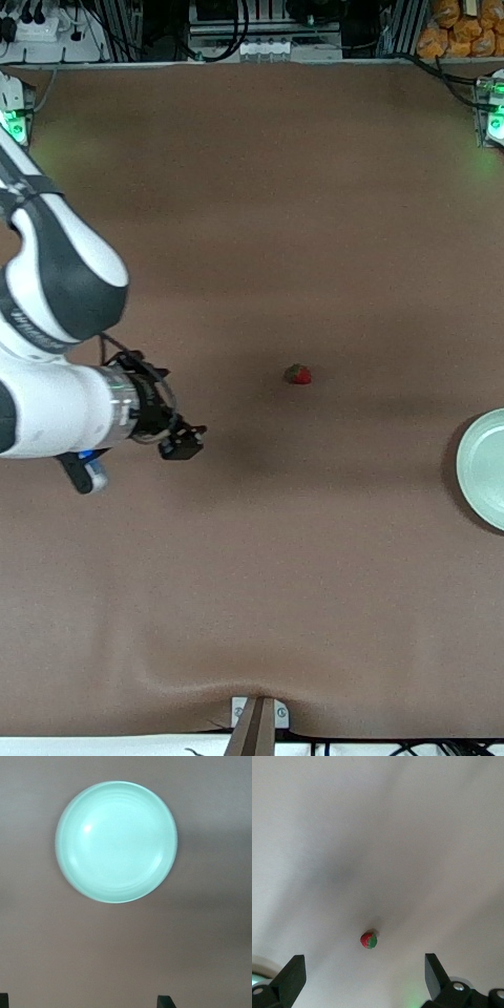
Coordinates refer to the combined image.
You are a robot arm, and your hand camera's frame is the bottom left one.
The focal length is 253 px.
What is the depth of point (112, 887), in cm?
46.0
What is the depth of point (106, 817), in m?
0.424
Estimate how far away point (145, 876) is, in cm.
45.2
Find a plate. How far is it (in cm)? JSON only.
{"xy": [116, 842], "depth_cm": 43.7}
